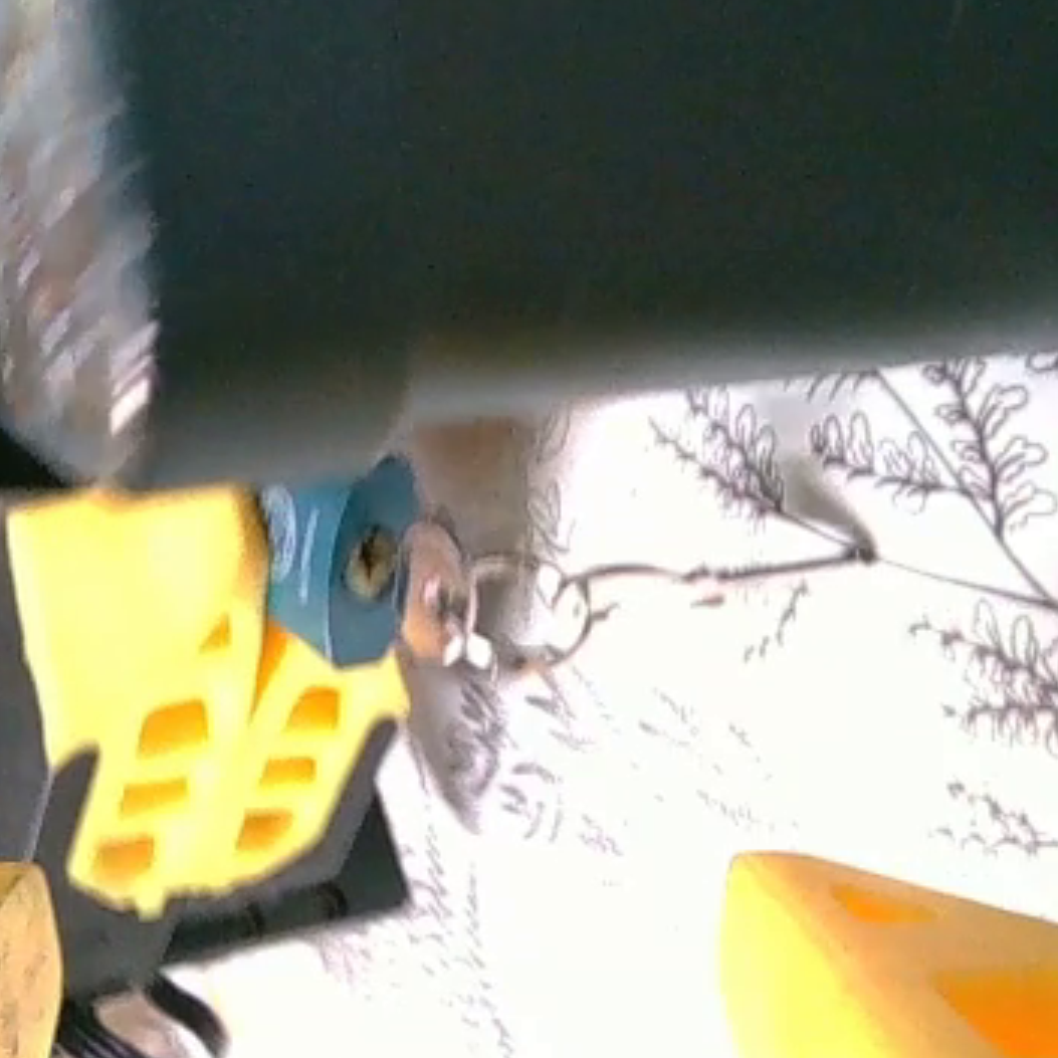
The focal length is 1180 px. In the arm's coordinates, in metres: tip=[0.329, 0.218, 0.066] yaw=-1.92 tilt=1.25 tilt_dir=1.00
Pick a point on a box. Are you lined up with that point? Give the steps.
Box: at (667, 40)
Where the gripper would land if lowered straight down: (927, 789)
Gap right in the picture ≈ 0.019 m (as if seen from straight overhead; perspective puts the point's pixel left of the landing spot)
Gap up in the picture ≈ 0.063 m
Picture right, in the arm's axes = (cos(yaw), sin(yaw)) = (cos(-1.92), sin(-1.92)) = (-0.342, -0.940)
Picture up, in the arm's axes = (-sin(yaw), cos(yaw)) = (0.940, -0.342)
Move = gap right × picture right + gap up × picture up = 0.019 × (-0.342, -0.940) + 0.063 × (0.940, -0.342) = (0.053, -0.039) m
Target = tip + move = (0.329, 0.218) + (0.053, -0.039) = (0.382, 0.179) m
Length of the move = √(0.053² + (-0.039)²) = 0.066 m
Lined up (within 0.02 m)? 0.066 ≥ 0.02, so no
